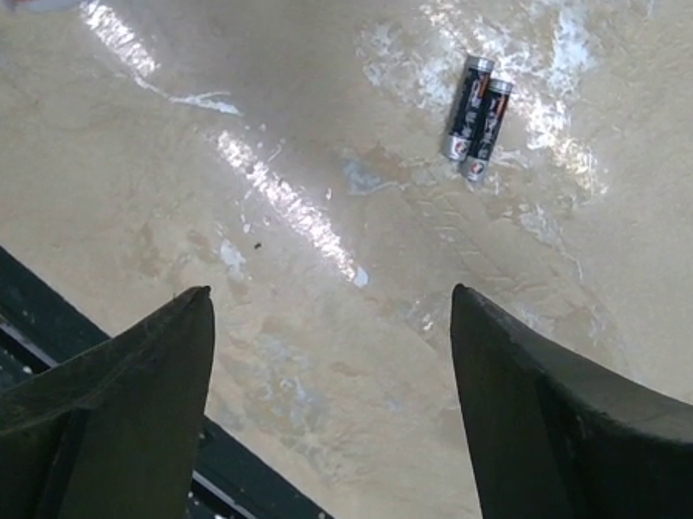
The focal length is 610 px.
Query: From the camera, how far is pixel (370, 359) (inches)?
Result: approximately 11.7 in
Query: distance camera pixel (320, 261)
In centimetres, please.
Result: approximately 27.9 cm
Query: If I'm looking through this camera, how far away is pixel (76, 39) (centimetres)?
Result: approximately 24.4 cm
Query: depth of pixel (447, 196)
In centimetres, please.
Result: approximately 26.8 cm
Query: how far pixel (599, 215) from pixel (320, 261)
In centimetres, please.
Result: approximately 12.6 cm
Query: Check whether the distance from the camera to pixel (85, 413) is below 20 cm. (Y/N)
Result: Y
